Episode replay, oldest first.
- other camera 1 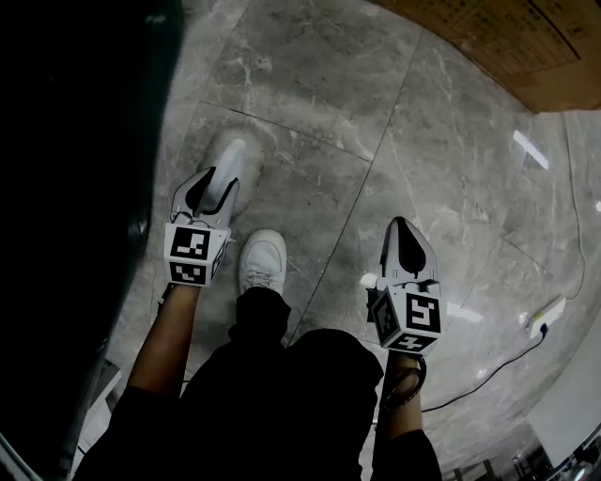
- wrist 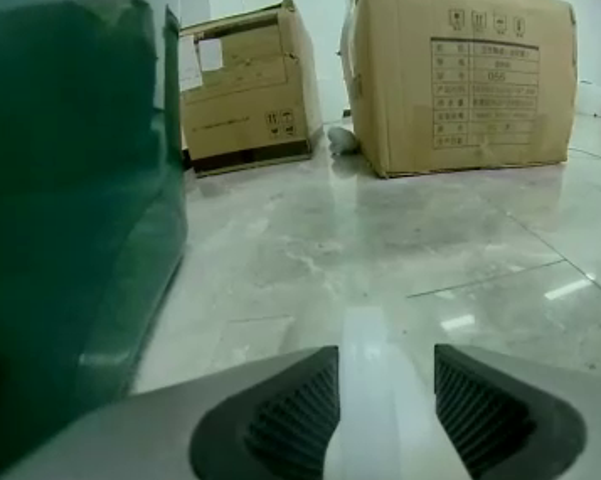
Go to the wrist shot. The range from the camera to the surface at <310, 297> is 26.4 cm.
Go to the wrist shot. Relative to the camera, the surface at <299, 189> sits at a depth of 59.0 cm.
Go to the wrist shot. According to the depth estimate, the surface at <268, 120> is 83.3 cm from the camera.
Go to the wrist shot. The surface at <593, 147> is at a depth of 49.6 cm.
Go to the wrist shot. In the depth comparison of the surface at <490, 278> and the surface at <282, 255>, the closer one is the surface at <490, 278>.
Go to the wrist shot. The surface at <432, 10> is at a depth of 34.2 cm.
